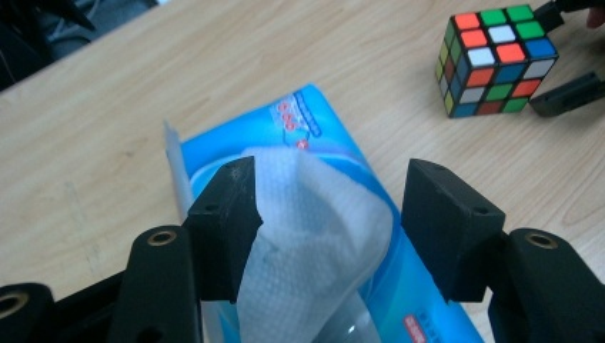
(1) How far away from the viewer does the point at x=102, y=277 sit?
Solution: 24.1 cm
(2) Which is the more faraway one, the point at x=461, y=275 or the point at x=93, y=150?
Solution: the point at x=93, y=150
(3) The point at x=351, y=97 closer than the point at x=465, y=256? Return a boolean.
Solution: false
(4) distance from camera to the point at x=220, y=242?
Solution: 7.4 cm
